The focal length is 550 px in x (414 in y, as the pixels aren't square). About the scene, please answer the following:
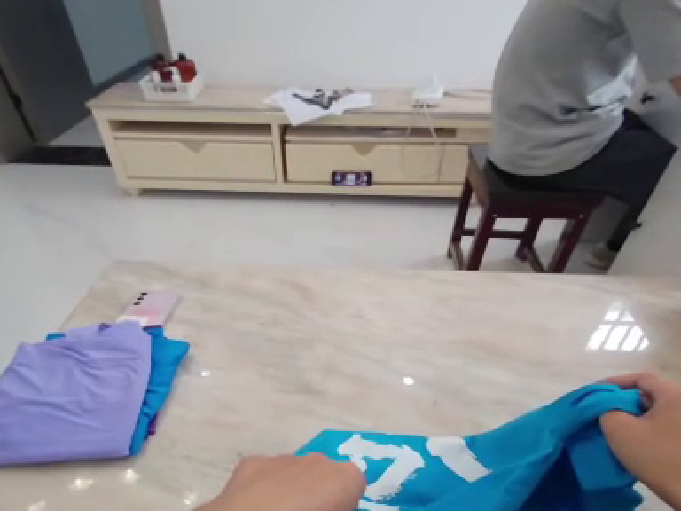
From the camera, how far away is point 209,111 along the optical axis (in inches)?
81.74

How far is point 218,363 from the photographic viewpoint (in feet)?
2.43

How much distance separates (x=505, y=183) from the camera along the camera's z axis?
1498mm

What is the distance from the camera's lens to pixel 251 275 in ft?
3.18

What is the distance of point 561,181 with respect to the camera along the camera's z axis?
1432mm

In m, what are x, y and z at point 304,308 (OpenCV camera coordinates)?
(-0.058, 0.116, 0.879)

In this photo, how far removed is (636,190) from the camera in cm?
140.6

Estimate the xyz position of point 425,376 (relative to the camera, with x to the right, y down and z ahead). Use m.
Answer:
(0.113, 0.215, 0.711)

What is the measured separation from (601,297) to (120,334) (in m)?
0.75

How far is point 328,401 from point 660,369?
47.6cm

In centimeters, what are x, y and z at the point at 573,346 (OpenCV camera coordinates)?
(34.6, 18.1, 80.3)

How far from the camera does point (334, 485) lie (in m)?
0.29

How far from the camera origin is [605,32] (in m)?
1.13

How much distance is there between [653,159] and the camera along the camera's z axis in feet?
4.46
